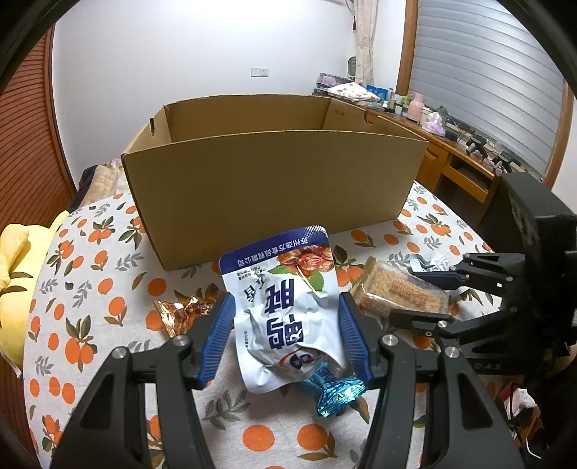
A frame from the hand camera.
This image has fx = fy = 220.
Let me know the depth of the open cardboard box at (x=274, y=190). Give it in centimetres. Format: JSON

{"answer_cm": 17.8}

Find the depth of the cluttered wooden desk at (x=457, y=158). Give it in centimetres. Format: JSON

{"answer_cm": 97.9}

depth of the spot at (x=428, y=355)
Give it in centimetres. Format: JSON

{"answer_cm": 6.7}

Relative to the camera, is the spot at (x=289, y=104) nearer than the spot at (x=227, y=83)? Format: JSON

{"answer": true}

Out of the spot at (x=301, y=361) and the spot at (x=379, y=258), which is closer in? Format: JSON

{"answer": "spot at (x=301, y=361)"}

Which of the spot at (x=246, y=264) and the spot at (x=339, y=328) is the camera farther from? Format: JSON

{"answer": "spot at (x=246, y=264)"}

